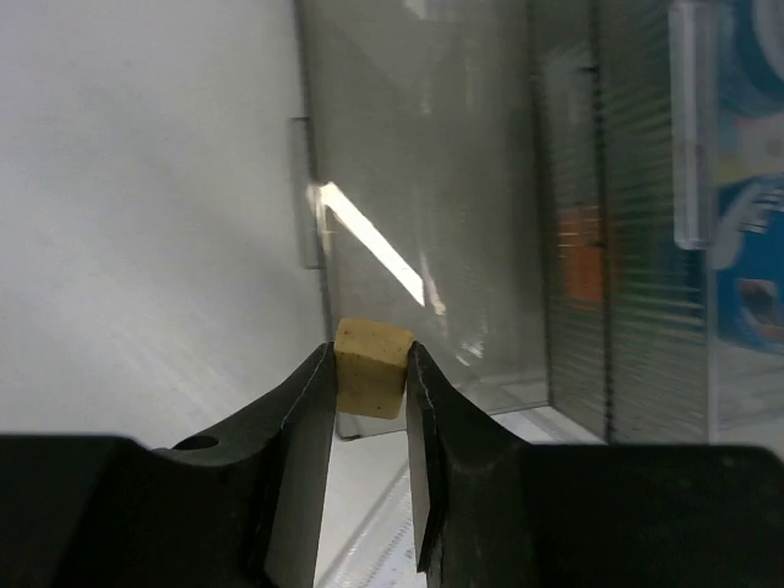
Question: Quick one: depth of the small tan eraser @ (371, 349) (cm)? Digits only.
Answer: 14

